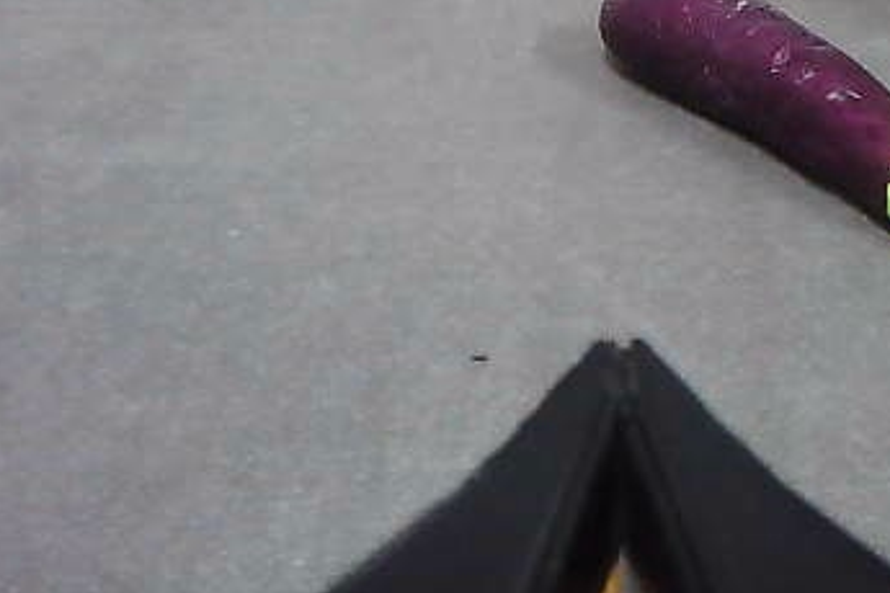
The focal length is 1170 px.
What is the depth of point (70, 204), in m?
0.365
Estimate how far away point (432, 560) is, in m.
0.084
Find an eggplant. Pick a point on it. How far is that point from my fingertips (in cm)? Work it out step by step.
Where the fingertips would meet: pixel (627, 424), depth: about 12.3 cm
Eggplant: pixel (793, 104), depth: about 35.9 cm
Forward = object depth - fingertip depth = 35.9 - 12.3 = 23.6 cm
Right of the fingertips: about 5.3 cm
Down from the fingertips: about -4.2 cm
Straight-line distance = sqrt(forward^2 + right^2 + down^2) = sqrt(23.6^2 + 5.3^2 + (-4.2)^2) = 24.5 cm
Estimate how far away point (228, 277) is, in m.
0.334
